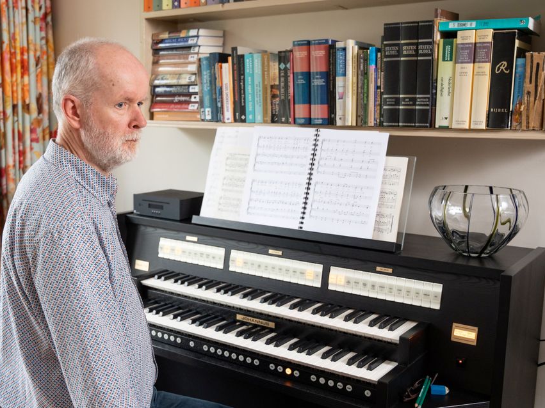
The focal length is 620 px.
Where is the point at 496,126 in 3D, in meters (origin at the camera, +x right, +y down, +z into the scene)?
(0.66, -0.23, 1.83)

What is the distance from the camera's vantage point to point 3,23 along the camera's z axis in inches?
109

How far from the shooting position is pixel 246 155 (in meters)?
2.25

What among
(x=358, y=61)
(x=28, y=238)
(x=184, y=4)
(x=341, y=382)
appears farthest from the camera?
(x=184, y=4)

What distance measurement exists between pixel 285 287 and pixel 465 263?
2.01 ft

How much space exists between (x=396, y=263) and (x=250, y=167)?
64 cm

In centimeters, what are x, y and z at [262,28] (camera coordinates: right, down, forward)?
(-4, -72, 253)

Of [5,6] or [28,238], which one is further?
[5,6]

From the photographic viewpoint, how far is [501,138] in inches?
76.6

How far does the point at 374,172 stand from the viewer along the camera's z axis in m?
1.96

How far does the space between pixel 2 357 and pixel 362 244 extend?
107 cm

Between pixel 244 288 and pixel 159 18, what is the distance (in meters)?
1.19

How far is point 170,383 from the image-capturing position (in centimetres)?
257

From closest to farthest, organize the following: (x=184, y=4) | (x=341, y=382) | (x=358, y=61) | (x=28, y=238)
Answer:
(x=28, y=238) → (x=341, y=382) → (x=358, y=61) → (x=184, y=4)

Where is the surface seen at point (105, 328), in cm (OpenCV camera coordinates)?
(-34, 25, 124)

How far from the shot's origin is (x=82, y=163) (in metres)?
1.39

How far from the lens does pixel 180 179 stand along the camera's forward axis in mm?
2864

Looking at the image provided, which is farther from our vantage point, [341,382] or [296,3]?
[296,3]

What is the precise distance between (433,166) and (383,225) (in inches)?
17.1

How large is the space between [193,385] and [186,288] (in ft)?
1.81

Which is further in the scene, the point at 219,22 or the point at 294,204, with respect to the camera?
the point at 219,22

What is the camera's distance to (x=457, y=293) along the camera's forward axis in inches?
70.9

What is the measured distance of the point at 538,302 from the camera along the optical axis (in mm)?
1975
